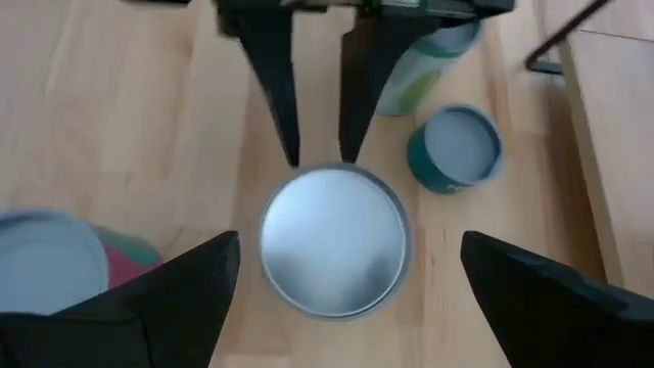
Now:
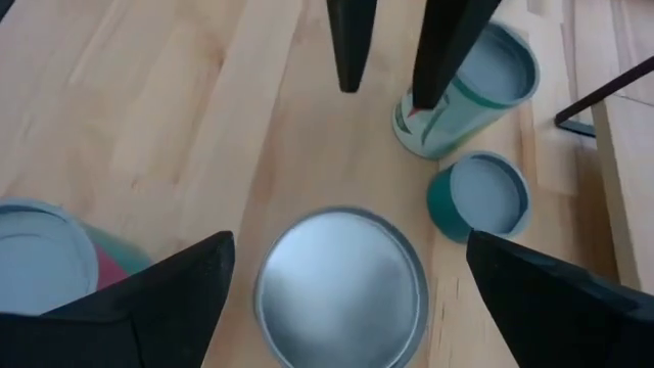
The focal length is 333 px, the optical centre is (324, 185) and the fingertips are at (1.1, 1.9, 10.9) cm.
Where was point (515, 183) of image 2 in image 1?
[488, 131]
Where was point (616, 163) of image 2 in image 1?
[583, 102]
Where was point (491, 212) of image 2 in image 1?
[467, 161]
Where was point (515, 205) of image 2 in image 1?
[489, 152]
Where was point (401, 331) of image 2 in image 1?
[390, 269]
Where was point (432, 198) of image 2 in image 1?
[412, 155]
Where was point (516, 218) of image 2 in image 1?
[491, 163]
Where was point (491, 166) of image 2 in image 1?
[463, 117]
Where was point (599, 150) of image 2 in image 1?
[567, 88]
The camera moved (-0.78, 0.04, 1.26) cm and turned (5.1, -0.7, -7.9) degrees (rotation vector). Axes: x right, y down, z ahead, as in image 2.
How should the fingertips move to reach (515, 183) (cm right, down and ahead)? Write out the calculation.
Match in image 1: (488, 131)
Lens distortion: small
Without the rotation = (488, 131) rotated by (-5.1, 0.7, 7.9) degrees = (496, 184)
Disparity in x = 496 - 515 = -19 px
Pixels from centre = 496 - 324 = 172 px
Depth = (focal length * move right - pixels from centre * move ahead) / disparity = (333 * (-0.78) - 172 * 1.26) / (-19) = (-259.74 - 216.72) / (-19) = -476.46 / (-19) = 25.1 cm
Right of the camera ≈ 14.6 cm
Down from the camera ≈ -0.2 cm
Offset = (right, down, depth) - fingertips = (14.6, -0.2, 25.1) - (1.1, 1.9, 10.9) = (13.5, -2.1, 14.2) cm
Between the fingers? no
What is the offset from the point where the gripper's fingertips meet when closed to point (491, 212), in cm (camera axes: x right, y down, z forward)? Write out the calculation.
Match in image 1: (467, 161)
Lens distortion: small
Without the rotation = (467, 161) rotated by (-5.1, 0.7, 7.9) degrees = (472, 211)
Disparity in x = 472 - 491 = -19 px
Pixels from centre = 472 - 324 = 148 px
Depth = (focal length * move right - pixels from centre * move ahead) / disparity = (333 * (-0.78) - 148 * 1.26) / (-19) = (-259.74 - 186.48) / (-19) = -446.22 / (-19) = 23.5 cm
Right of the camera = (x - centre x) * depth / focal length = (491 - 324) * 23.5 / 333 = 11.8 cm
Down from the camera = (y - centre y) * depth / focal length = (212 - 185) * 23.5 / 333 = 1.9 cm
Offset = (right, down, depth) - fingertips = (11.8, 1.9, 23.5) - (1.1, 1.9, 10.9) = (10.7, 0.0, 12.6) cm
Between the fingers? no
